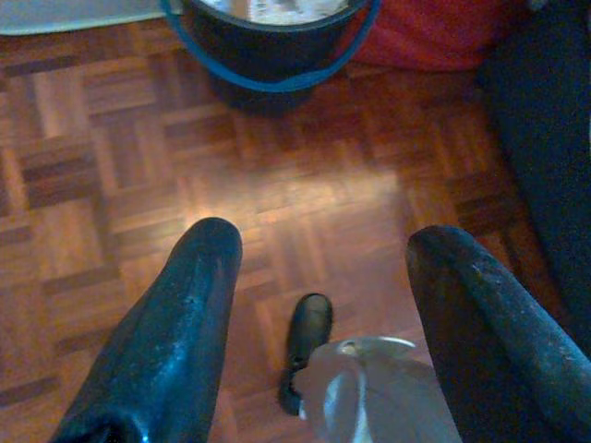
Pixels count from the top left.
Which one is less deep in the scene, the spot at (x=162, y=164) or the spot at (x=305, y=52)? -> spot at (x=305, y=52)
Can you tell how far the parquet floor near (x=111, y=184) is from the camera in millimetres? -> 652
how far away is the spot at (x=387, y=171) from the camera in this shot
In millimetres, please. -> 714
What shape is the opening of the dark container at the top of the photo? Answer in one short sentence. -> The opening looks round.
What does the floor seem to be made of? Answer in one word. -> Wood
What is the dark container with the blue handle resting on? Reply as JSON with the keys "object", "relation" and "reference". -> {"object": "dark container with blue handle", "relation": "on", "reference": "floor"}
